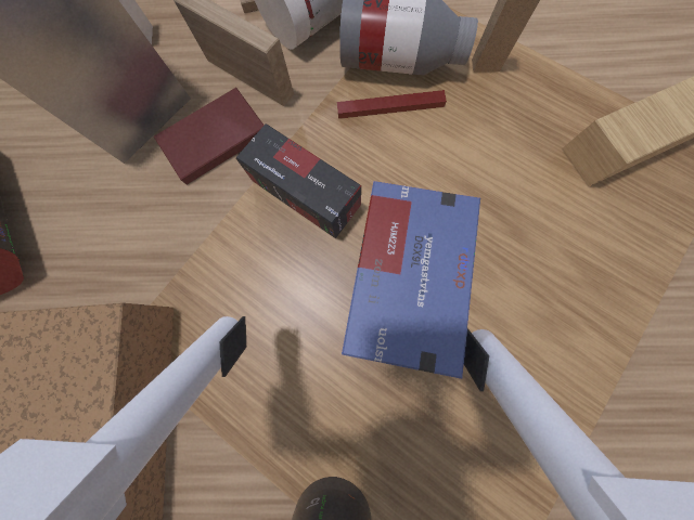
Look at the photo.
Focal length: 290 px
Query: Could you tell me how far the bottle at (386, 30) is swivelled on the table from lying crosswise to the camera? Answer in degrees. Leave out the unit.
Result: 9
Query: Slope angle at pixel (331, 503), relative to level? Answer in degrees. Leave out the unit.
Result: 90
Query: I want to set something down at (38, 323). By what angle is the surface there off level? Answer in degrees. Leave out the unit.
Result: 0
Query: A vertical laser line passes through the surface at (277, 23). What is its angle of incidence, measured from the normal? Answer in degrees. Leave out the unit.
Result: 90
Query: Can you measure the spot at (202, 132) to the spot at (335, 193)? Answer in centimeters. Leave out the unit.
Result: 13
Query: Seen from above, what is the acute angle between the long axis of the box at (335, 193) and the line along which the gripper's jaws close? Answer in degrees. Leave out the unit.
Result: 33
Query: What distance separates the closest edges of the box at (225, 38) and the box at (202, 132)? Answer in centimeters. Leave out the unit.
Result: 1
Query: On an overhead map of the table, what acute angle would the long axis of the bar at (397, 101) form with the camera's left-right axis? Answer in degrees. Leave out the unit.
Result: 6
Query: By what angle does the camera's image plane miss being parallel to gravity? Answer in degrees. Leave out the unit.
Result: 78
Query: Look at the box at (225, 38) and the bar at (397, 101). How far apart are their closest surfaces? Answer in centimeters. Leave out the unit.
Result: 4
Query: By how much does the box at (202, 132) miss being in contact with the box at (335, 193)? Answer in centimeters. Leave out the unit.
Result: 2
